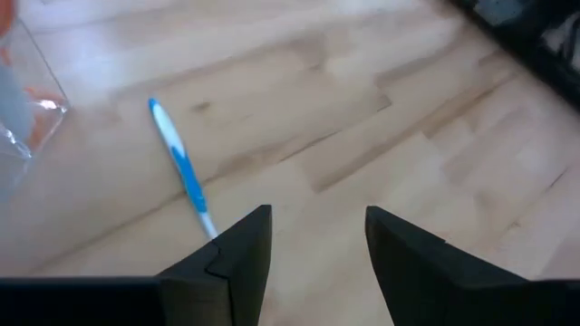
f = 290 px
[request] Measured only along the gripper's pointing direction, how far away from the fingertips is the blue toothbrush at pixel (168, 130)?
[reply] Still 144 millimeters.
